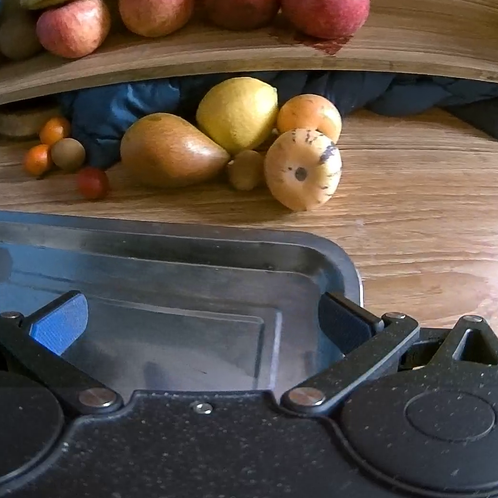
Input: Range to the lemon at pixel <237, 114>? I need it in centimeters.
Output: Approximately 23.6 centimeters.
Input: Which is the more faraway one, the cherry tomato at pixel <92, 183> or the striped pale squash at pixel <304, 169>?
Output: The cherry tomato sits farther back.
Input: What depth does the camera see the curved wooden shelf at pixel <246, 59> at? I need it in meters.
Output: About 0.240 meters.
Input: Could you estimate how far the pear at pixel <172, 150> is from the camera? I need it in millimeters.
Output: It's roughly 224 millimeters from the lens.
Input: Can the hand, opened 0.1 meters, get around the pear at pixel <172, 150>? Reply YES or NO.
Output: YES.
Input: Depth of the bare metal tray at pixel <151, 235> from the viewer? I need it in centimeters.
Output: It's roughly 22.0 centimeters from the lens.
